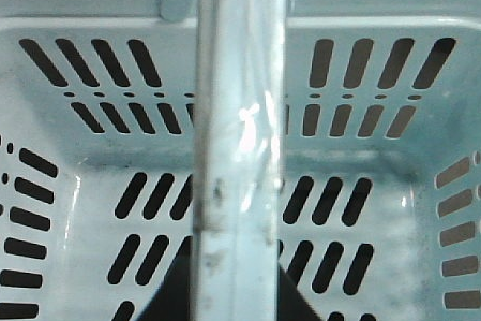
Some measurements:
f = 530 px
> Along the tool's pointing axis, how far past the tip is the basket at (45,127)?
The basket at (45,127) is 19.0 cm ahead.
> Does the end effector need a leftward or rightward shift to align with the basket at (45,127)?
That's left.
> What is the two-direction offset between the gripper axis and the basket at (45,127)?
It's 9.8 cm left and 2.2 cm down in the gripper's frame.
